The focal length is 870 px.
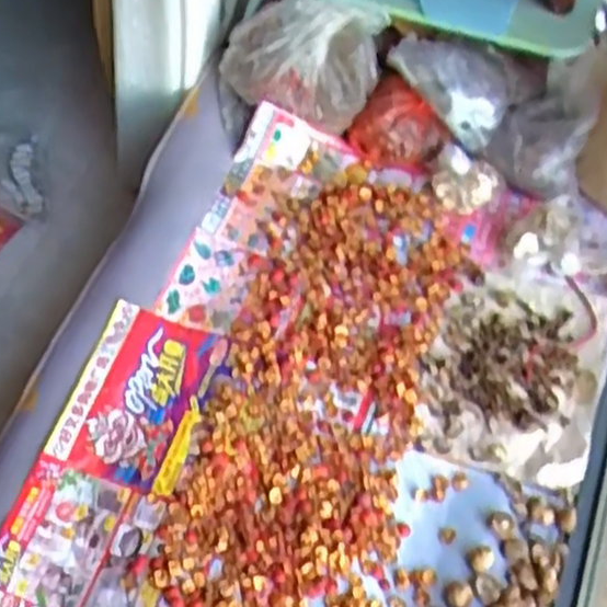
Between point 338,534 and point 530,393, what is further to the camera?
point 530,393

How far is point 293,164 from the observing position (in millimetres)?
1519

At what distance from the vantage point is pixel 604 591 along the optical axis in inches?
45.39

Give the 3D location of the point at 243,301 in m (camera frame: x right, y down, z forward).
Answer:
(-0.095, -0.002, 1.376)

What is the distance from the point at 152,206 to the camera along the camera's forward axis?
4.862 ft

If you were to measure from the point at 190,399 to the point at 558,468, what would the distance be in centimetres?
53.9

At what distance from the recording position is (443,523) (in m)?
1.19

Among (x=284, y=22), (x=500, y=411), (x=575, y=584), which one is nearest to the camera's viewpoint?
(x=575, y=584)

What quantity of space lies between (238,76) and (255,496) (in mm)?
695

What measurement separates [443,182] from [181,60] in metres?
0.51

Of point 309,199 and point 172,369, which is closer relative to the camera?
point 172,369

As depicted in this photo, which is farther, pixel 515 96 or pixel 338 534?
pixel 515 96

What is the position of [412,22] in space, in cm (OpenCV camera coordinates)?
(17.3, -44.9, 144.7)

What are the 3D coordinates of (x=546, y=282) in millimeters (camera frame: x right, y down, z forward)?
(386, -32, 1423)

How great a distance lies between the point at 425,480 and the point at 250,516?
0.25m

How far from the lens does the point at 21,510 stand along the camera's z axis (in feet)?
3.85

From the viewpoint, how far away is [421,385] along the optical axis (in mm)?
1297

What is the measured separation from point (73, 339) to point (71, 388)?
0.09m

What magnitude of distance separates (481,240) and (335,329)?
0.991ft

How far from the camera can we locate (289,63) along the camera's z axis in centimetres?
145.4

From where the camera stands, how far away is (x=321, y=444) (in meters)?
1.24

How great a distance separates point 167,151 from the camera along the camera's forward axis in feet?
4.97

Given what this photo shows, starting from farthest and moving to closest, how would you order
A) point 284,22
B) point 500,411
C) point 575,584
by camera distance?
point 284,22
point 500,411
point 575,584
